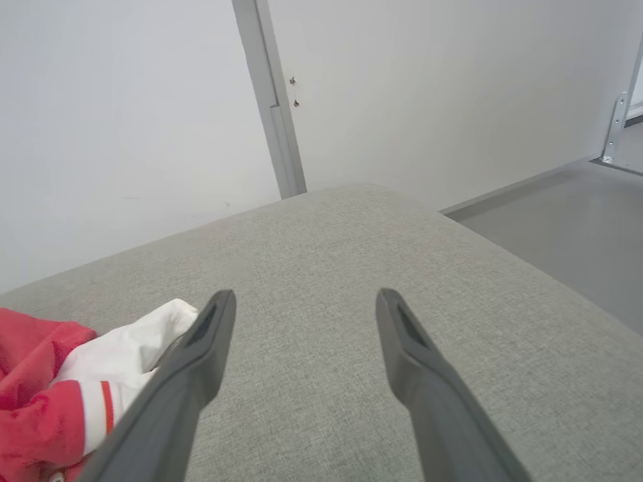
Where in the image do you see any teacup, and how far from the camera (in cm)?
no teacup in this image
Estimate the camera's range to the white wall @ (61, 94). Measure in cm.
44.4
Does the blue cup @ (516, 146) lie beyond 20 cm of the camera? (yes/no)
no blue cup in view
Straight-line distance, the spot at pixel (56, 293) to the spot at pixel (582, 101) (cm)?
122.3
